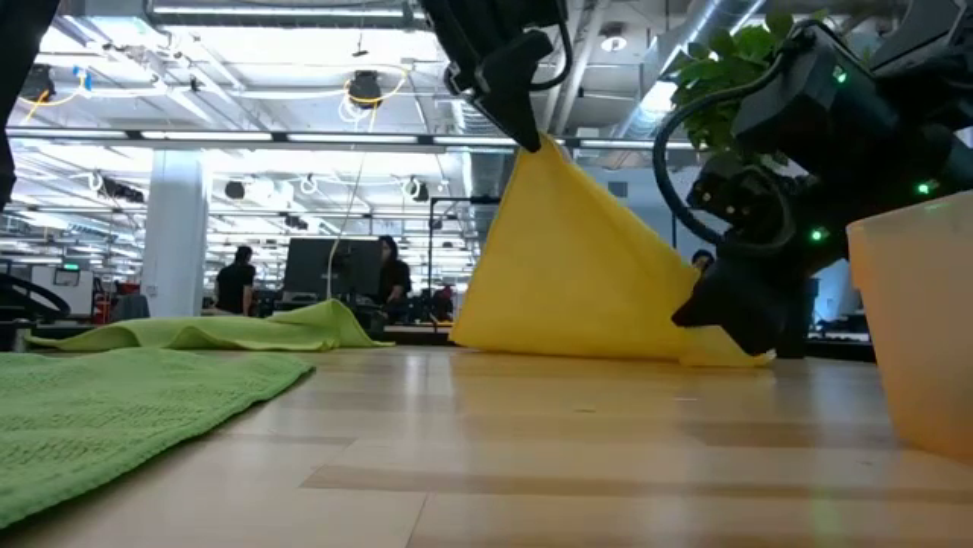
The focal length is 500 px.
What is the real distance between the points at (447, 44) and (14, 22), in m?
0.333
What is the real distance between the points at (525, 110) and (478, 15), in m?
0.086
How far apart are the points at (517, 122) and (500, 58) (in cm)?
9.9
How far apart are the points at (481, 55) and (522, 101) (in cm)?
9.5
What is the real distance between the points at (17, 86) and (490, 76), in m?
0.384
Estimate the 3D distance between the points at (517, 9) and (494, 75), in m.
0.090
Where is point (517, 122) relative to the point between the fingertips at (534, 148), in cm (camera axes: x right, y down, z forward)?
-1.7, -1.7, -2.4
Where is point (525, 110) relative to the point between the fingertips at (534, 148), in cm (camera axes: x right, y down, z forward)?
-1.1, -2.7, -2.7
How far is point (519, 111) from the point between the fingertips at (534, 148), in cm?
4.1
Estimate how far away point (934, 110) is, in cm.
30.5
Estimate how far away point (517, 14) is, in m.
0.403
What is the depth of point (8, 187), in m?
0.404
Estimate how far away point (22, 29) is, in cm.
38.9
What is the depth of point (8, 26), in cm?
37.9
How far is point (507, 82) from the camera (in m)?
0.355
